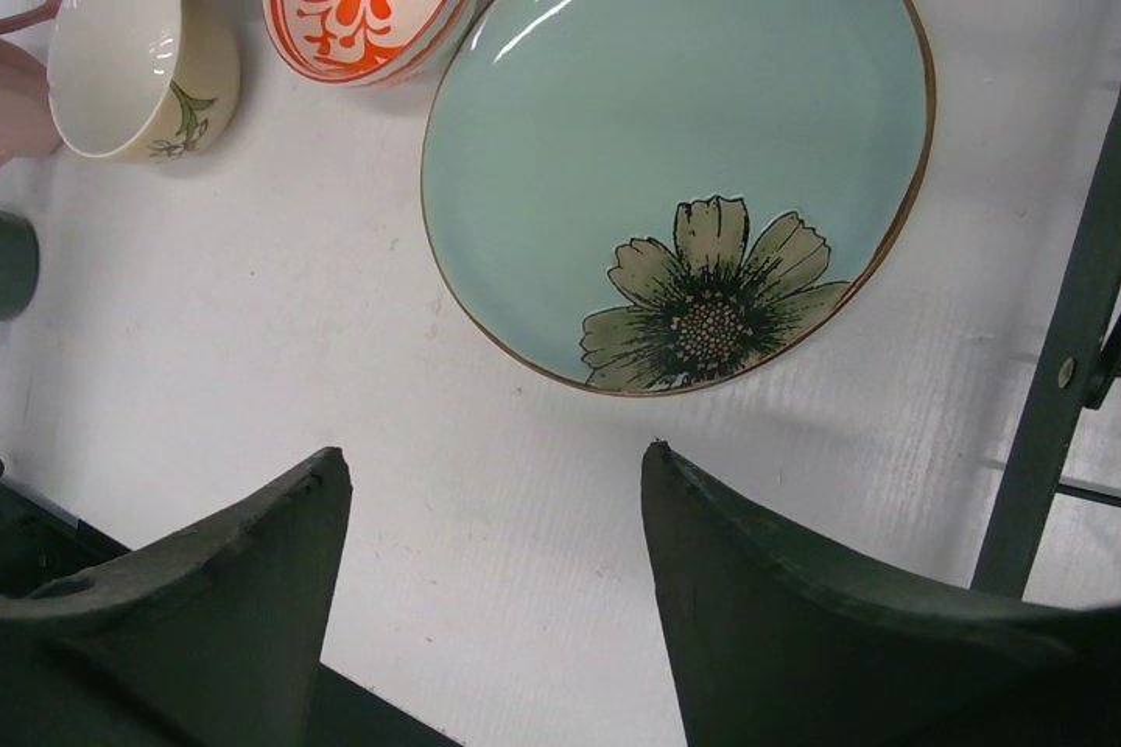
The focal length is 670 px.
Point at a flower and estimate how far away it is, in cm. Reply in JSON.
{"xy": [724, 299], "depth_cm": 25.9}
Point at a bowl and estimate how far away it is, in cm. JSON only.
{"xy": [142, 53], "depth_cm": 40.7}
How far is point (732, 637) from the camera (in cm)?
9.1
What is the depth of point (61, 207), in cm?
48.5
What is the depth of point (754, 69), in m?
0.257
